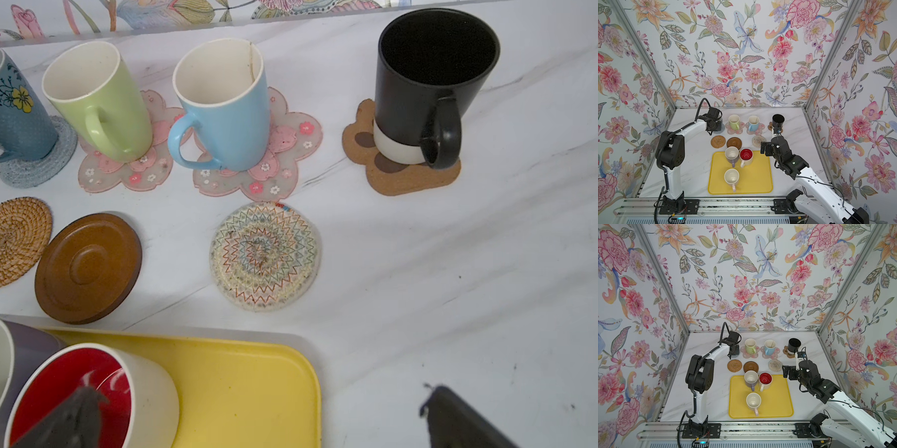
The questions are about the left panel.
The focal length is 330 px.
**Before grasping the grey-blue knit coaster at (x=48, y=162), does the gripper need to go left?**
yes

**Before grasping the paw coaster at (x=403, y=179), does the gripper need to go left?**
no

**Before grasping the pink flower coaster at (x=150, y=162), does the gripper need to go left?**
yes

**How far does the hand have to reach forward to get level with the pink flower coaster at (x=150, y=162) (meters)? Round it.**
0.32

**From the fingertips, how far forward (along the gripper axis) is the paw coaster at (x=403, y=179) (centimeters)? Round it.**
25

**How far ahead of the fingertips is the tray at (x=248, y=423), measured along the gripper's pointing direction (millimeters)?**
100

